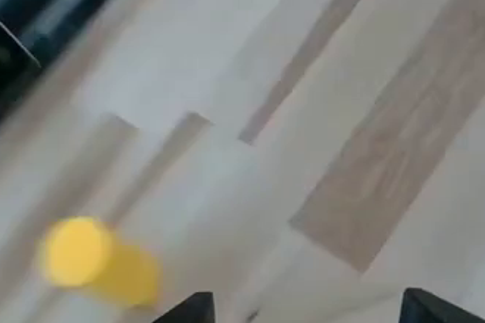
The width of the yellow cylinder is 3 centimeters.
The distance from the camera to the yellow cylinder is 19 centimeters.
